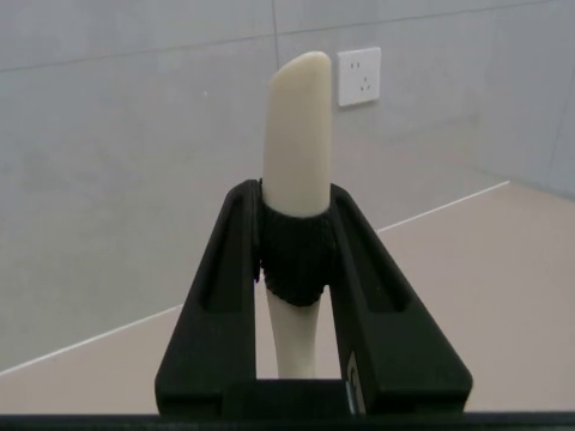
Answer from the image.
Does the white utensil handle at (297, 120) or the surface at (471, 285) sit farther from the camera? surface at (471, 285)
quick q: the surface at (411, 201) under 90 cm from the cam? Yes.
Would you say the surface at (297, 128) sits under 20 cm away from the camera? Yes.
